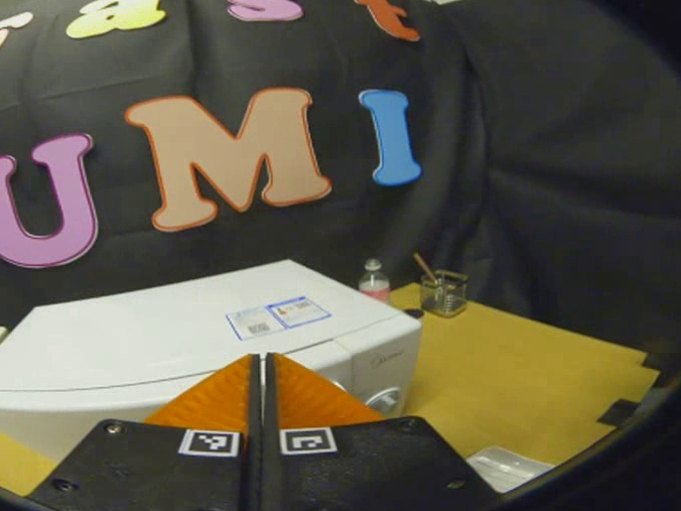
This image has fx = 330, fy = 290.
[INFO] more distant: the surface at [427, 40] or the white microwave @ [176, 348]: The surface at [427, 40].
[INFO] estimated 3D distance, the white microwave @ [176, 348] to the surface at [427, 40]: 89.7 centimetres.
[INFO] camera depth of the surface at [285, 82]: 53.1 centimetres.
[INFO] depth of the surface at [333, 160]: 62.4 centimetres.
[INFO] 3D distance between the surface at [156, 184] and the surface at [285, 82]: 33.3 centimetres.
[INFO] distance from camera to the surface at [156, 184]: 46.8 centimetres.
